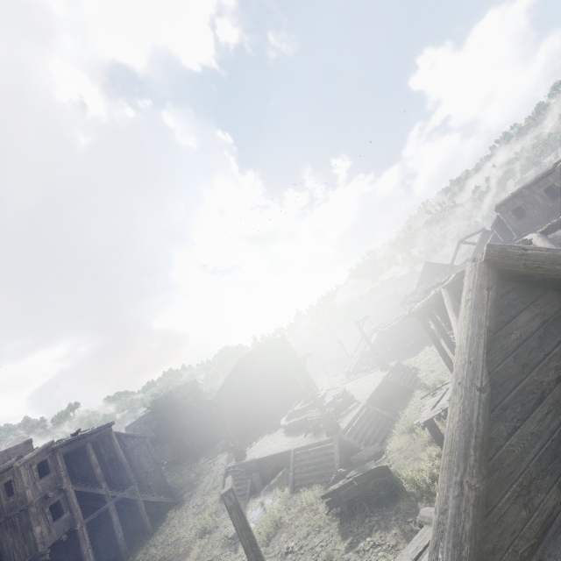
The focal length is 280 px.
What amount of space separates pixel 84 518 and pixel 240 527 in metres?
24.1

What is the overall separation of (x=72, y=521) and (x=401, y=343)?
113 ft

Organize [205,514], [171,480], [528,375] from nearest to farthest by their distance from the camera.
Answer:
[528,375] → [205,514] → [171,480]

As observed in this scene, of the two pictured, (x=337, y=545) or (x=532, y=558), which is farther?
(x=337, y=545)

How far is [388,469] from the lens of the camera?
1139 cm

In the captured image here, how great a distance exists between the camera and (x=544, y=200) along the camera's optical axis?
2003 centimetres

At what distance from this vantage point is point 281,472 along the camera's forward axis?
19656 mm

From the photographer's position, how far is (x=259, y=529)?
1359 centimetres

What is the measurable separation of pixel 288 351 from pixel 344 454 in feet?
83.8

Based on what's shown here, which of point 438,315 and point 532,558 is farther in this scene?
point 438,315

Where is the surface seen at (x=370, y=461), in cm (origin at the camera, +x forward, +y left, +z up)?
(1291, -413, -833)

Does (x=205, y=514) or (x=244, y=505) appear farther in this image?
(x=205, y=514)

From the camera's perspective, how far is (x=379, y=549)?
29.9 feet

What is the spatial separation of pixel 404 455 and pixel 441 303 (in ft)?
36.2

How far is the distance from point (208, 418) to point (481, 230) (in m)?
48.6

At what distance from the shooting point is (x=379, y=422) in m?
17.2

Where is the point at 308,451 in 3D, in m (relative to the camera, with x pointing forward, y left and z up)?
(16.72, -1.65, -10.21)

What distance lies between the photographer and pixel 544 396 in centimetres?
410

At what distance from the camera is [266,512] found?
15.5 meters

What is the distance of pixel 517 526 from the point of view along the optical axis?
10.8 ft

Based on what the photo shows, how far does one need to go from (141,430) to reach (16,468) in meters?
47.8

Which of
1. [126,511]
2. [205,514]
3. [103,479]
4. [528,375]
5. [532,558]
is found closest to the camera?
[532,558]

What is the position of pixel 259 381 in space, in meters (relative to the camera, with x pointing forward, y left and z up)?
(38.62, 2.96, -13.94)
